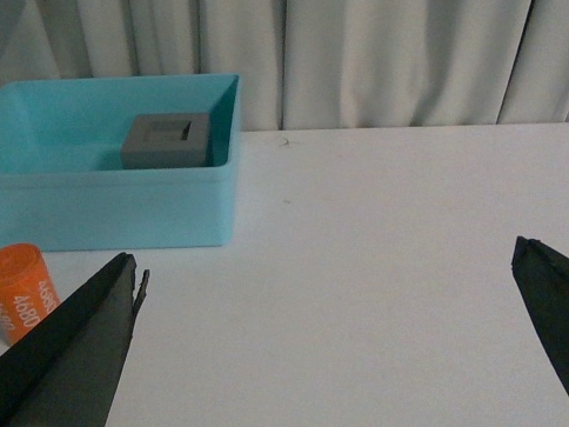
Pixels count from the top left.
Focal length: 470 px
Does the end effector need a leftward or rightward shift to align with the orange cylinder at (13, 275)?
Left.
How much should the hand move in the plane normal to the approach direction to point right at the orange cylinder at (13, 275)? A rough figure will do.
20 centimeters to the left, 19 centimeters down.
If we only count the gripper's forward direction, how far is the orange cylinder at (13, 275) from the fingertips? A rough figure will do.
18 centimeters.
